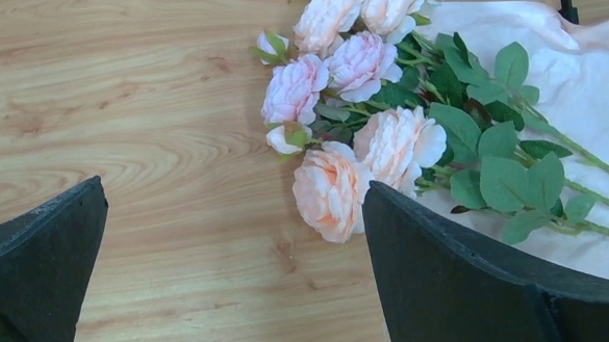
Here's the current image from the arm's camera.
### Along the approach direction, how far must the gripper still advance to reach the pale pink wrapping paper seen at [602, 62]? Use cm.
22.3 centimetres forward.

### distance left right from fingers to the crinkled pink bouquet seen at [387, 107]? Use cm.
Close to 11.8 centimetres to the right.

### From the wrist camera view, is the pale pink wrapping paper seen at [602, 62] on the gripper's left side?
No.

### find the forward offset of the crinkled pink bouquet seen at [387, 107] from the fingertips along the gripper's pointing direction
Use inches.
Something like 6.3 inches.

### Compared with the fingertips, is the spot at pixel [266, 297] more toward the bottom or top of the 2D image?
The spot at pixel [266, 297] is closer to the bottom edge than the fingertips.

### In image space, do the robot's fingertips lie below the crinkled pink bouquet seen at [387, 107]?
Yes.

